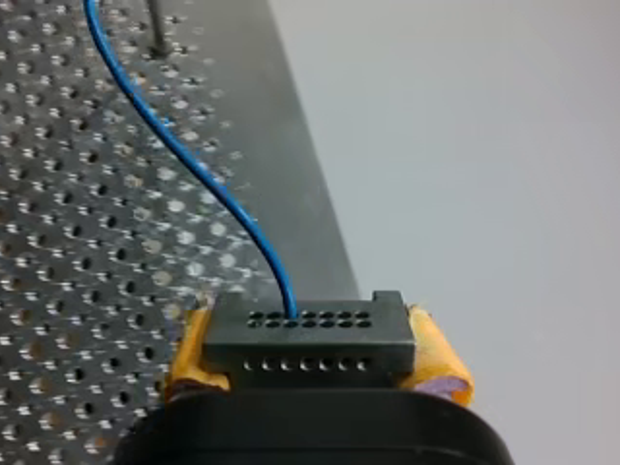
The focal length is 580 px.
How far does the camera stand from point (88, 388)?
0.326 metres

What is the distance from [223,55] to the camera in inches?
14.32

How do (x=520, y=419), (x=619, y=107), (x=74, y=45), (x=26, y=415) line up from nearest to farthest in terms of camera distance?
(x=26, y=415), (x=74, y=45), (x=520, y=419), (x=619, y=107)

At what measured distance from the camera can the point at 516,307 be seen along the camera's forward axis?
38.0 centimetres

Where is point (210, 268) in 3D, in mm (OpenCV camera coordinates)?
(-59, 21, 345)

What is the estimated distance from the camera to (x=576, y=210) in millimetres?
395

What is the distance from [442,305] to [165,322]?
0.172 metres

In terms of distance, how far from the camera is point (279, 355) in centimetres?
10.7

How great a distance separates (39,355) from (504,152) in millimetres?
312

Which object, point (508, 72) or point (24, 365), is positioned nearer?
point (24, 365)

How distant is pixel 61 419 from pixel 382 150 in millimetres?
249

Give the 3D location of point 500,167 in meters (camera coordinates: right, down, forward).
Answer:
(0.125, -0.043, 0.388)

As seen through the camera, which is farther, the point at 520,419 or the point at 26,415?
the point at 520,419

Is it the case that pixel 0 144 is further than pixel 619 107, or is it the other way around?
pixel 619 107

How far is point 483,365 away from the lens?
14.67 inches

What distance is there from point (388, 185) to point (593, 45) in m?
0.181

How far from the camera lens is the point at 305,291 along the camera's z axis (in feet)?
1.157

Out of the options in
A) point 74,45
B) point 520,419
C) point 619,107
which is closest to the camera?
point 74,45

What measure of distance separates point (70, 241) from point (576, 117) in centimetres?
33.6

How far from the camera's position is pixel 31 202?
0.336m

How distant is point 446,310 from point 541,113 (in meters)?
0.149

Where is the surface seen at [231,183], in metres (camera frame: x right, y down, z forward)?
(-0.048, -0.030, 0.354)

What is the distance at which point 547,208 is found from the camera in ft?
1.283
